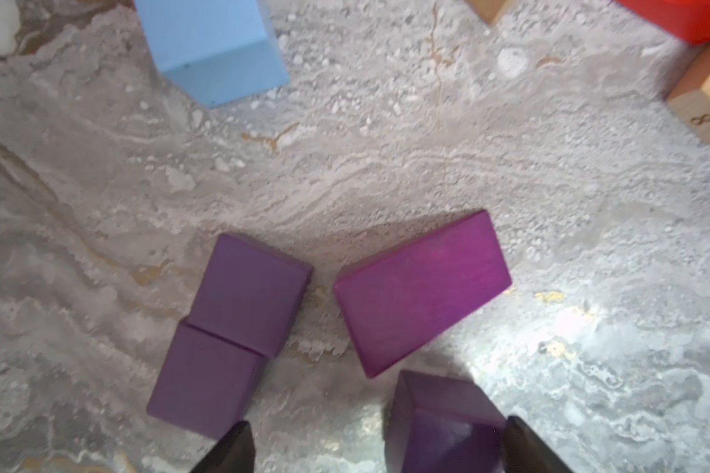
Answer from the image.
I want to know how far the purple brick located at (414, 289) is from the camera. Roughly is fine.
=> 105 millimeters
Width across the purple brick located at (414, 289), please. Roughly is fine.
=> 30 millimeters
